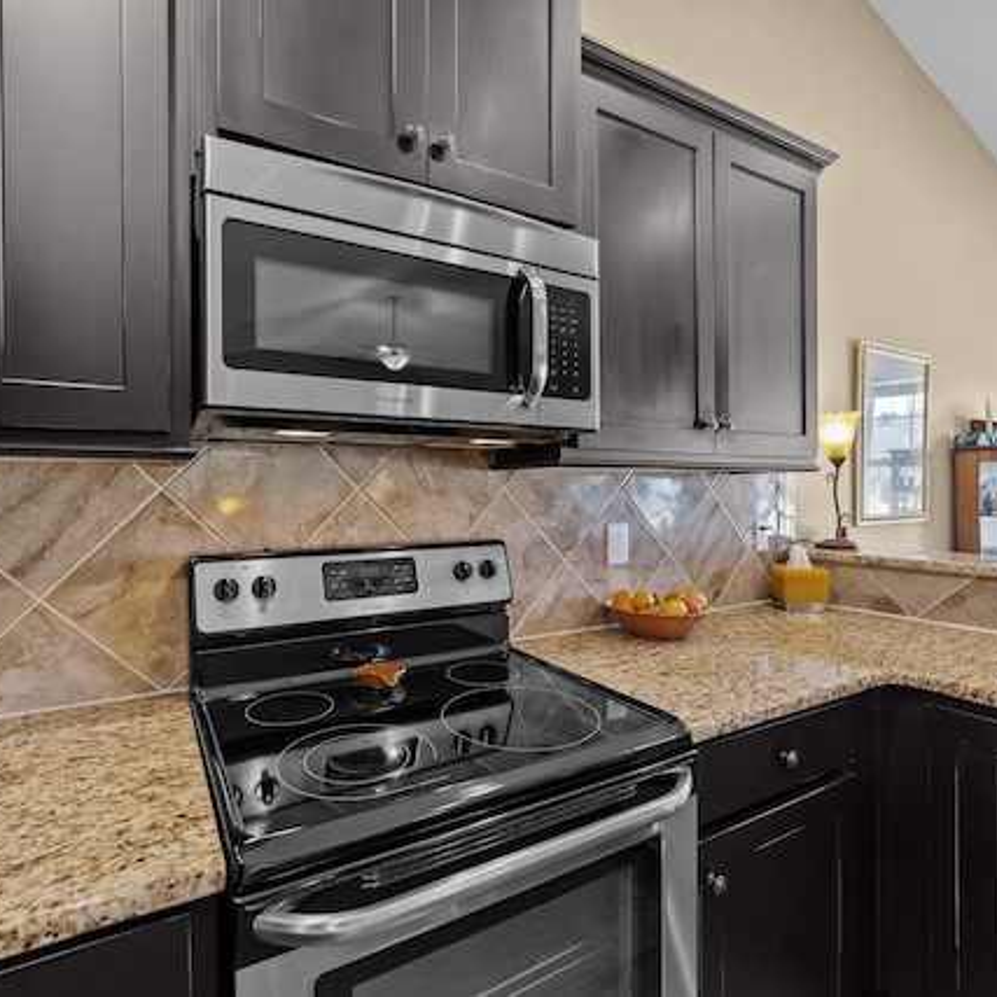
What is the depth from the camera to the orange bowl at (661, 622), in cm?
178.4
